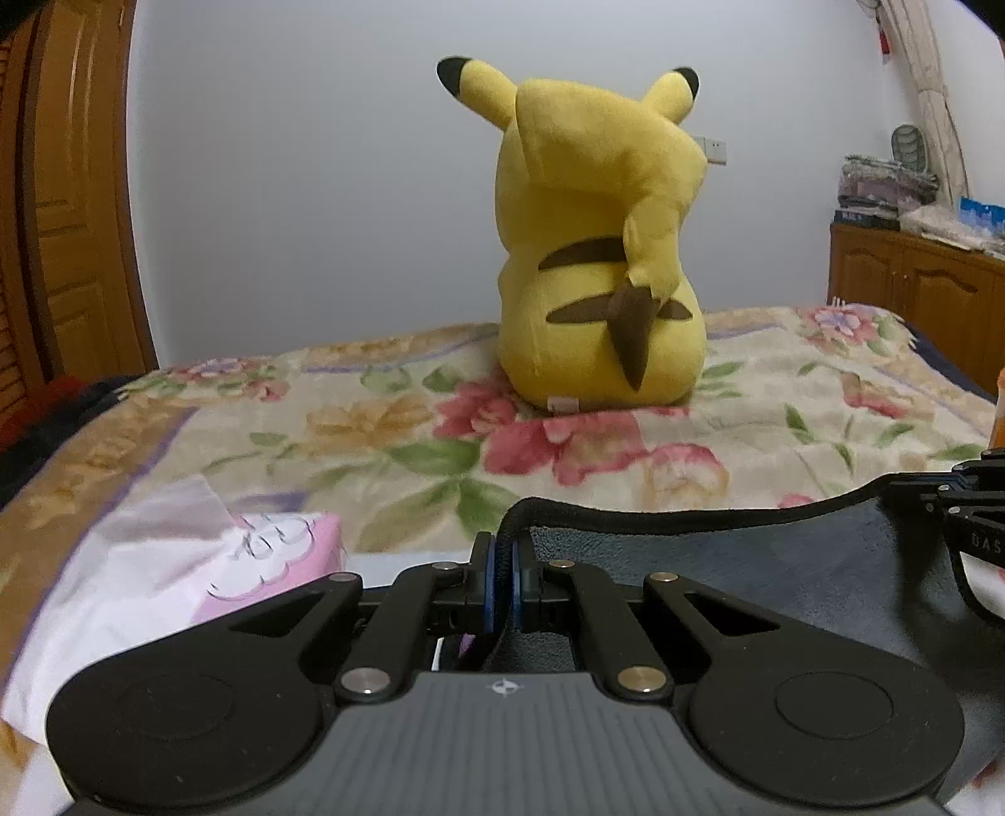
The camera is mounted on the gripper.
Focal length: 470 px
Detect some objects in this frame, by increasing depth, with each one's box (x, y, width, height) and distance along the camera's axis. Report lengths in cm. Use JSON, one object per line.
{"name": "pink and white package", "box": [192, 513, 153, 110], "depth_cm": 17.5}
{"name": "yellow Pikachu plush toy", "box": [437, 56, 270, 356], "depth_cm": 38.0}
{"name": "floral bedspread", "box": [0, 305, 994, 369], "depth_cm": 43.2}
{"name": "wooden door", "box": [828, 228, 75, 84], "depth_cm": 121.3}

